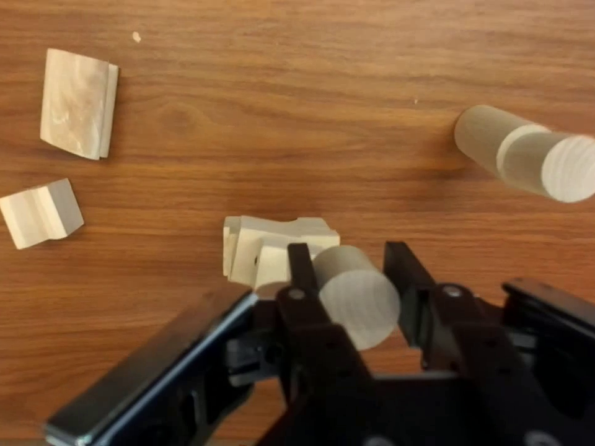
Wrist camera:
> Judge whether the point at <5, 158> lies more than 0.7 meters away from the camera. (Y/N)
N
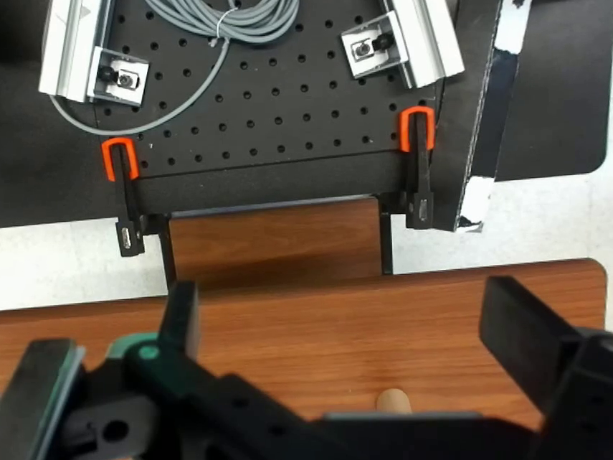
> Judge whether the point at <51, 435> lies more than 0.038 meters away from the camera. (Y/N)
Y
